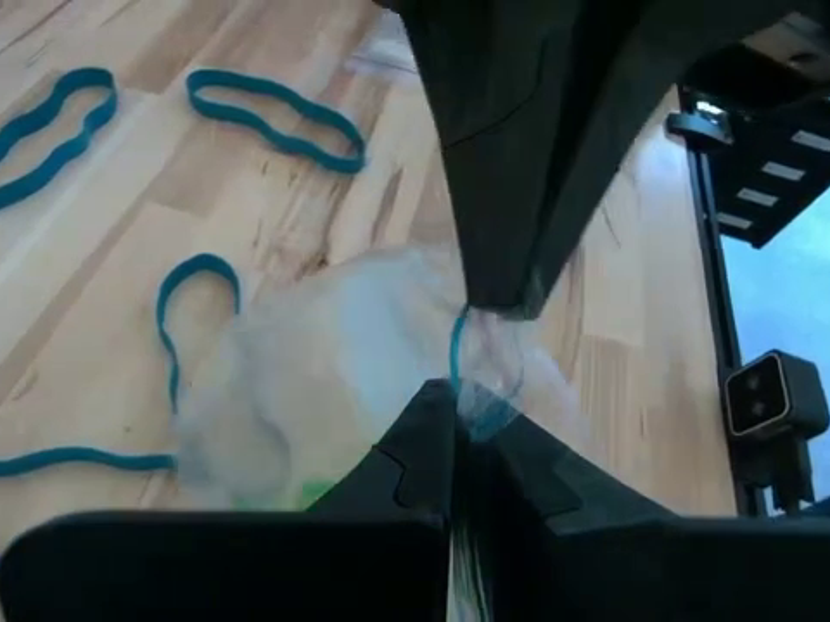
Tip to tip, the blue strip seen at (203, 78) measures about 16.2 centimetres.
